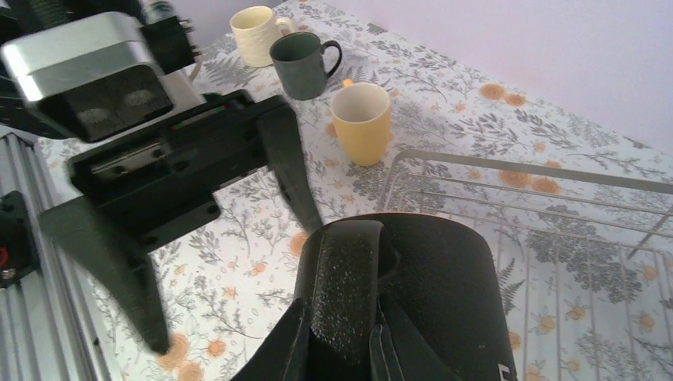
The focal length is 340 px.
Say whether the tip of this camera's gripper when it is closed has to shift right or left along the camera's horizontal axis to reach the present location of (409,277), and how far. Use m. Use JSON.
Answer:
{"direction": "right", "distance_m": 0.020}

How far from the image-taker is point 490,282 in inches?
4.73

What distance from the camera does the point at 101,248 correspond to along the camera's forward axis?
0.489 ft

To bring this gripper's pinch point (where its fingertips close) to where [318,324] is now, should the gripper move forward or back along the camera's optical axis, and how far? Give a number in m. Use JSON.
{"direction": "back", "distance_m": 0.022}

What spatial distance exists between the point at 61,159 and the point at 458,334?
31.54 inches

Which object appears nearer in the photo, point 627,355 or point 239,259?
point 627,355

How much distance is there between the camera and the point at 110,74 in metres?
0.117

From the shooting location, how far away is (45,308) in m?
0.468

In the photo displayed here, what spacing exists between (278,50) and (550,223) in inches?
20.06

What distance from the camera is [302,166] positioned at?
177mm

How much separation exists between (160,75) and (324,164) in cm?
40.8

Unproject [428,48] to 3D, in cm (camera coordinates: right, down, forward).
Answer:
(18.0, -28.8, 67.1)

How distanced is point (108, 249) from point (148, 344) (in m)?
0.045

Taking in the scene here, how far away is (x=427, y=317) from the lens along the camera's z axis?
0.327 ft

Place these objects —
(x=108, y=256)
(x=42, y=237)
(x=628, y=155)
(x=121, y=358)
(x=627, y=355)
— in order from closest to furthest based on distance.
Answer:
(x=108, y=256) → (x=627, y=355) → (x=121, y=358) → (x=628, y=155) → (x=42, y=237)

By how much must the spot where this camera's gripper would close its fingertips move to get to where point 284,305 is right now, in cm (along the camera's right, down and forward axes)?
(-6.8, 10.4, 32.3)

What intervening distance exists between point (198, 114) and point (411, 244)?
0.137m

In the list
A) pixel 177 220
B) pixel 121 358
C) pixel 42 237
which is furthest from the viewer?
pixel 42 237

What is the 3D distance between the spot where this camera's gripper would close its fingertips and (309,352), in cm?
3.4

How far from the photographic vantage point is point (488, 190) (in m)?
0.466

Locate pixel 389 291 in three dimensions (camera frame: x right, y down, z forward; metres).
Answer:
(0.015, 0.029, 0.100)

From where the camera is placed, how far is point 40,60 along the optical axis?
11.1 cm

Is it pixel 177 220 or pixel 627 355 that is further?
pixel 627 355

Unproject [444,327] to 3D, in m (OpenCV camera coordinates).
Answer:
(0.031, 0.040, 0.100)

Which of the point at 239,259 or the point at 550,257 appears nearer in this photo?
the point at 550,257

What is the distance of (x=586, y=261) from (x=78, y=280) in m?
0.673

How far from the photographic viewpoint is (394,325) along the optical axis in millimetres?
70
